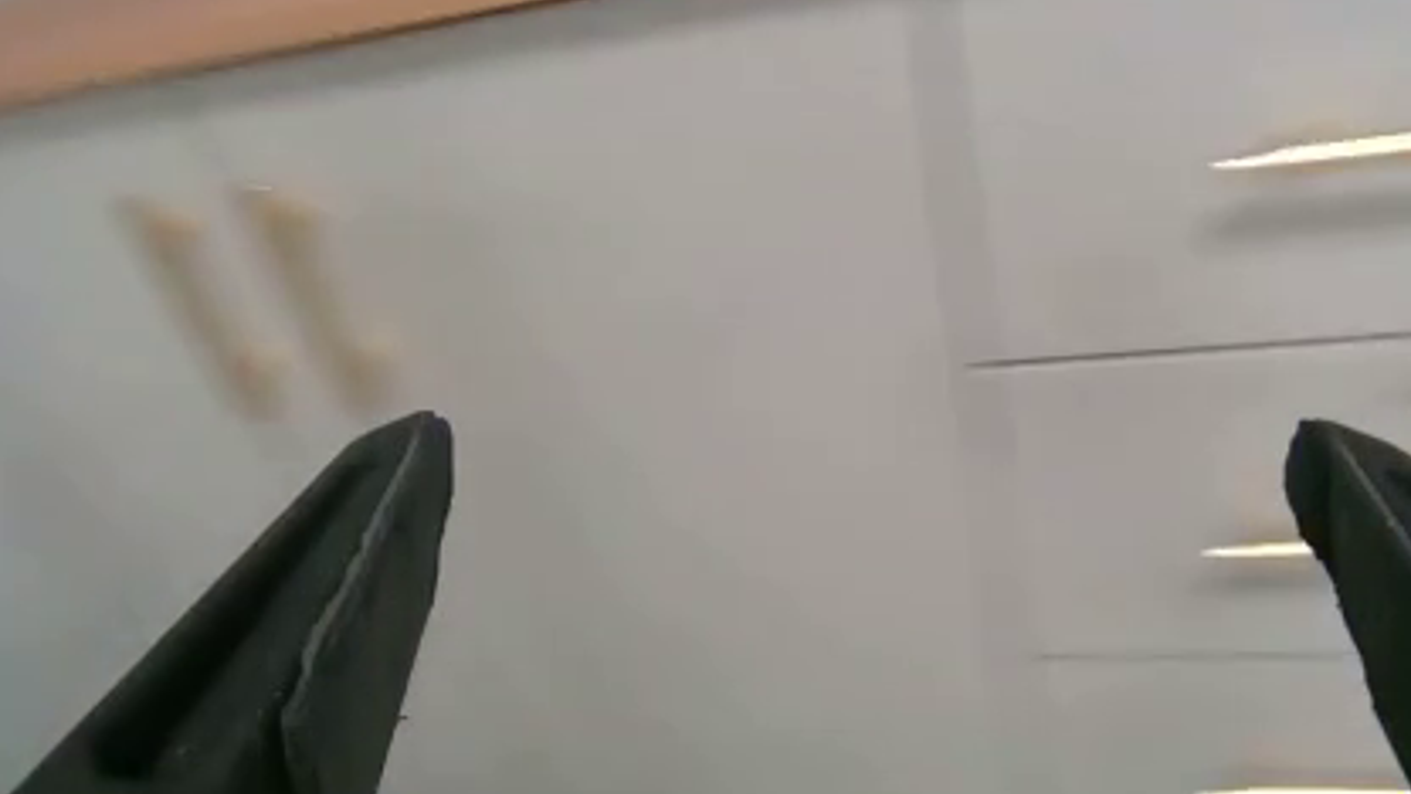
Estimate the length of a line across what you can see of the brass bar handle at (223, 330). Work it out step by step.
Actual size: about 15.4 cm
Edges: (141, 197), (277, 417)
Apparent size = sqrt((277 - 141)^2 + (417 - 197)^2) = 259 px
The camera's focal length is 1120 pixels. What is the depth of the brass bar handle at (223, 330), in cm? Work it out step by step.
Distance from the camera = focal length * actual size / apparent size = 1120 * 15.4 / 259 = 66.6 cm
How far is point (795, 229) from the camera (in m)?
0.582
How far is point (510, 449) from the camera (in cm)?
71.3
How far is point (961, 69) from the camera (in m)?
0.516
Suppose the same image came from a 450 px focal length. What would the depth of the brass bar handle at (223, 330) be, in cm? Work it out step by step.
Distance from the camera = focal length * actual size / apparent size = 450 * 15.4 / 259 = 26.8 cm
